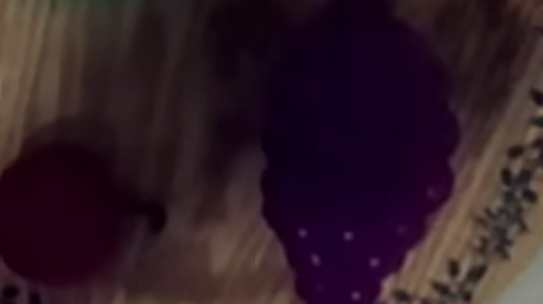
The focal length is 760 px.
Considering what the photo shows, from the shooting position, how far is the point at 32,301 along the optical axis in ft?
0.897

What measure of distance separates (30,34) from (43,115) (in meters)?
0.029

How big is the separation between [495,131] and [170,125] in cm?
11.9

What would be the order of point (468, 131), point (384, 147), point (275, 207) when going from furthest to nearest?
point (468, 131), point (275, 207), point (384, 147)

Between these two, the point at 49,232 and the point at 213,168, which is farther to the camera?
the point at 213,168

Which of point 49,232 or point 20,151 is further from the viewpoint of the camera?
point 20,151

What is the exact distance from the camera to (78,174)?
237mm

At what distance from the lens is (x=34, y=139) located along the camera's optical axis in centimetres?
26.6

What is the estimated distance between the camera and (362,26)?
8.93 inches

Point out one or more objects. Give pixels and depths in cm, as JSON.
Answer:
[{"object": "grapes", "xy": [357, 160], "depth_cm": 22.8}]

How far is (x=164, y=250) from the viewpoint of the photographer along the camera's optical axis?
0.278m

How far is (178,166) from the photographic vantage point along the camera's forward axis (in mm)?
273

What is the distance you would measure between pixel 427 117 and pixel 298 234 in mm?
56

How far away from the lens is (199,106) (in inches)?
10.60

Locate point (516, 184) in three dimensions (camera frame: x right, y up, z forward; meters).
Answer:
(0.092, -0.012, 0.275)

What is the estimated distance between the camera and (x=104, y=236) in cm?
24.1

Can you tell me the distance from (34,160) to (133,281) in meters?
0.065

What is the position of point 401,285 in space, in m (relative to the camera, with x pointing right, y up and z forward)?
(0.049, -0.051, 0.281)
